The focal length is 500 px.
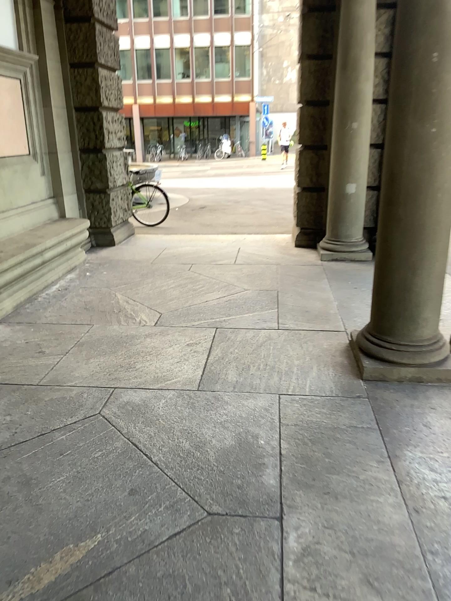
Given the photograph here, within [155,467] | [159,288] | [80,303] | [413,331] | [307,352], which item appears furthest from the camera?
[159,288]

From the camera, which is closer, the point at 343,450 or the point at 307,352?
the point at 343,450

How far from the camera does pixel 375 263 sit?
312 cm

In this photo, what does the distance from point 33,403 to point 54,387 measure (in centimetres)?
20

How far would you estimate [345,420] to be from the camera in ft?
8.70

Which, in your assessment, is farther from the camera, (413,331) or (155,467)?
(413,331)

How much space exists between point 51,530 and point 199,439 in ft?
2.67

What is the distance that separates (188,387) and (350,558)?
1.45 metres

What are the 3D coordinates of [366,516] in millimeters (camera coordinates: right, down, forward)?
(566, 888, 1994)

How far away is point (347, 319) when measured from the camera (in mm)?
4023

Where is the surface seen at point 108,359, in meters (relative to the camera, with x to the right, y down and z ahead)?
(-0.79, 0.44, 3.40)

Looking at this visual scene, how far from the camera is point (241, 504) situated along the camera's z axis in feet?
6.77

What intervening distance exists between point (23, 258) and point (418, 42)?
3.51 meters

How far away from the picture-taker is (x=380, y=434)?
253cm

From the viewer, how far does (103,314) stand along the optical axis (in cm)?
423

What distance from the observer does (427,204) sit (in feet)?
9.05

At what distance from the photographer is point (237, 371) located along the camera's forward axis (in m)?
3.22

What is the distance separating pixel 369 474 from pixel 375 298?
1.25 metres

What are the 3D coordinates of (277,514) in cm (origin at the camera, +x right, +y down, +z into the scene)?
(21, 89, 201)

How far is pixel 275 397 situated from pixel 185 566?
1258 millimetres

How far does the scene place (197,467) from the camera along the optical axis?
230cm

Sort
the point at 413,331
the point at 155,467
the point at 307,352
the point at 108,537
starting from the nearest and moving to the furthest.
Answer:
1. the point at 108,537
2. the point at 155,467
3. the point at 413,331
4. the point at 307,352

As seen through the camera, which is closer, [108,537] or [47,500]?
[108,537]
